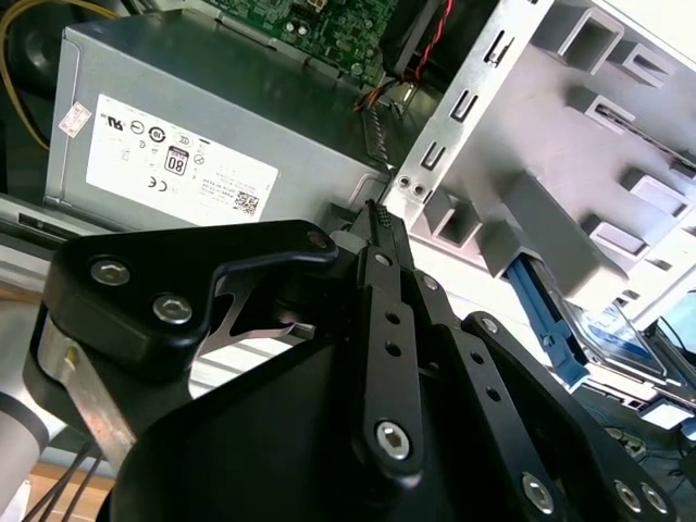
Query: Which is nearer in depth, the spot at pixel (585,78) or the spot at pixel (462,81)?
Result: The spot at pixel (462,81)
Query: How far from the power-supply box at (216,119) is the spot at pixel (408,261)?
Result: 10.4cm
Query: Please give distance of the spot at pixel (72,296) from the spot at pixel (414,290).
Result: 8.0cm
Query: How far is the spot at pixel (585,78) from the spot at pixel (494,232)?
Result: 13.5cm
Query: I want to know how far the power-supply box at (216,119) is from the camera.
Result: 17.7cm
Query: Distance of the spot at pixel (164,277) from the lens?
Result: 7.9cm
